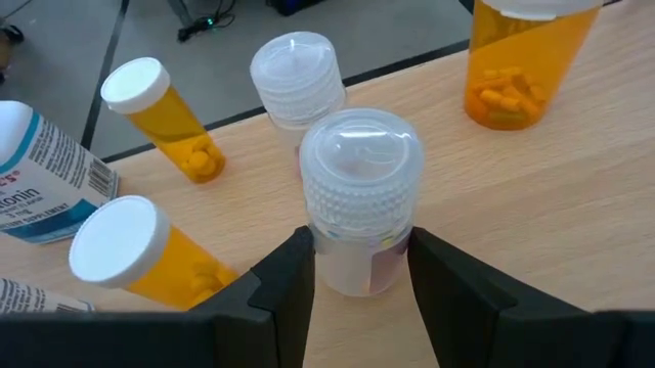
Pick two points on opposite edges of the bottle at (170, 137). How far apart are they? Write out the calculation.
True size ≈ 6.3 cm
Opposite edges: (122, 66), (200, 182)
Size in pixels = √((200 − 122)² + (182 − 66)²) = 140 px
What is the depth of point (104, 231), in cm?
9.1
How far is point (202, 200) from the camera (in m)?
0.166
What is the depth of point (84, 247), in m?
0.089
